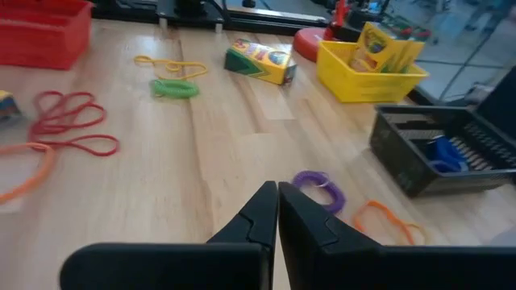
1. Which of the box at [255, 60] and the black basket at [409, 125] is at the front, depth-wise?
the black basket
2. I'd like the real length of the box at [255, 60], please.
114 mm
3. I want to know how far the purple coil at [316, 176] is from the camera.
268 mm
